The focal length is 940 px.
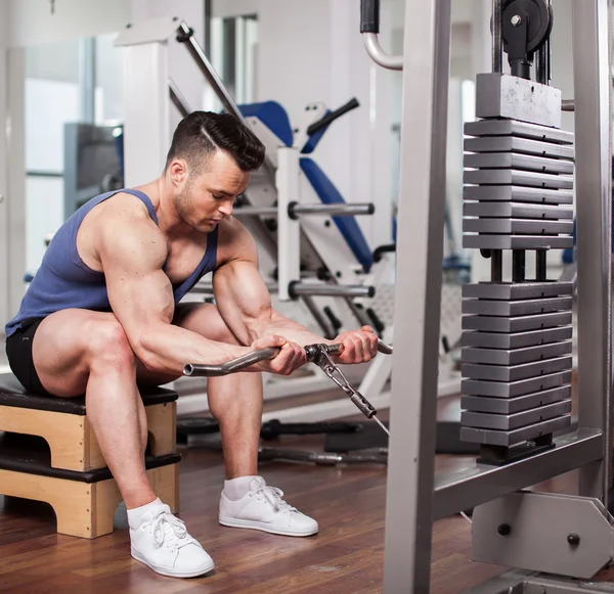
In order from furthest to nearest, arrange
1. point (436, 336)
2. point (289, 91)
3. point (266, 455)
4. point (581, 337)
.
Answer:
point (289, 91), point (266, 455), point (581, 337), point (436, 336)

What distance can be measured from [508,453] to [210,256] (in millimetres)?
1034

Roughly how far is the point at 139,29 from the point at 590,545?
2359 mm

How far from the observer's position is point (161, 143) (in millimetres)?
3236

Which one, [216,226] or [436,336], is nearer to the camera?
[436,336]

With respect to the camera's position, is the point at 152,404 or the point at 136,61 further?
the point at 136,61

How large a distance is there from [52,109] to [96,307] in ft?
16.7

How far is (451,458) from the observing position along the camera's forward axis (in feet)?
10.6

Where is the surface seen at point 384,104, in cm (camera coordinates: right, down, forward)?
(49, -122, 598)

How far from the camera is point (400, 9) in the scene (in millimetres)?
6914

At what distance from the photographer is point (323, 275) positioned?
436 cm

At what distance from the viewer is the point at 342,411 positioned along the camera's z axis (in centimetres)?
402

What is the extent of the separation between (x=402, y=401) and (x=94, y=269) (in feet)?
3.51

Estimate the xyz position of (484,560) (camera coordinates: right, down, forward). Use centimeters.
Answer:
(36, 54, 192)

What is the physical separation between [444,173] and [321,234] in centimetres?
277

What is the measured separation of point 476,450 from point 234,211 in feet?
4.61

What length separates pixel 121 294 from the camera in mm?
2137

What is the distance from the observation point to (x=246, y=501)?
2396 millimetres

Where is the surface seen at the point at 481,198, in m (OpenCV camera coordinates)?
(0.32, -0.18, 1.75)

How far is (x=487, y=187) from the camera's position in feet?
5.74

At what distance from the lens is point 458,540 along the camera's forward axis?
2.28 meters

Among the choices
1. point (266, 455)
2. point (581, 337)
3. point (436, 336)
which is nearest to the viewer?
point (436, 336)

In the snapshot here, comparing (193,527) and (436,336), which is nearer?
(436,336)
